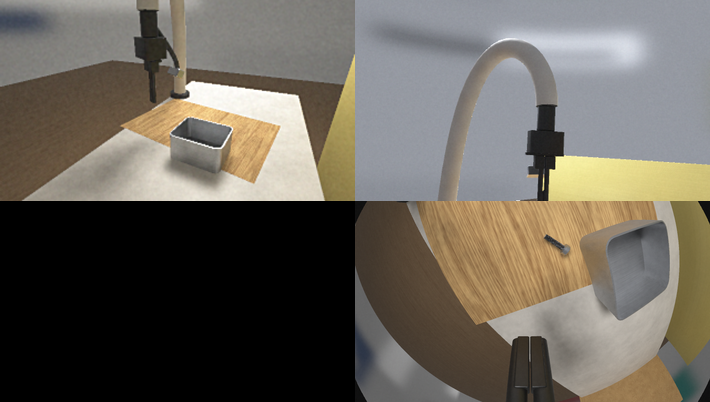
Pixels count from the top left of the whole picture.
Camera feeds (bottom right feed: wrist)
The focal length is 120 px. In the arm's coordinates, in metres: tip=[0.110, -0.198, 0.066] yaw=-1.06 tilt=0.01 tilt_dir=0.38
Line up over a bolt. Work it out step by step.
Bolt: at (563, 247)
Going straight down, the gripper lands at: (529, 288)
Gap right in the picture ≈ 0.043 m
Gap up in the picture ≈ 0.062 m
Picture right, in the arm's axes = (cos(yaw), sin(yaw)) = (cos(-1.06), sin(-1.06)) = (0.489, -0.872)
Picture up, in the arm's axes = (-sin(yaw), cos(yaw)) = (0.872, 0.489)
Move = gap right × picture right + gap up × picture up = 0.043 × (0.489, -0.872) + 0.062 × (0.872, 0.489) = (0.075, -0.007) m
New position = tip + move = (0.110, -0.198) + (0.075, -0.007) = (0.185, -0.205) m
Distance to move = √(0.075² + (-0.007)²) = 0.075 m
Lined up already (within 0.02 m)? 0.075 ≥ 0.02, so no
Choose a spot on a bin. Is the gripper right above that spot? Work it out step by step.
Bin: at (628, 264)
Going straight down, the gripper lands at: (529, 288)
Gap right in the picture ≈ 0.170 m
Gap up in the picture ≈ 0.052 m
Picture right, in the arm's axes = (cos(yaw), sin(yaw)) = (cos(-1.06), sin(-1.06)) = (0.489, -0.872)
Picture up, in the arm's axes = (-sin(yaw), cos(yaw)) = (0.872, 0.489)
Move = gap right × picture right + gap up × picture up = 0.170 × (0.489, -0.872) + 0.052 × (0.872, 0.489) = (0.128, -0.123) m
New position = tip + move = (0.110, -0.198) + (0.128, -0.123) = (0.238, -0.321) m
Distance to move = √(0.128² + (-0.123)²) = 0.178 m
Lined up (within 0.02 m)? 0.178 ≥ 0.02, so no
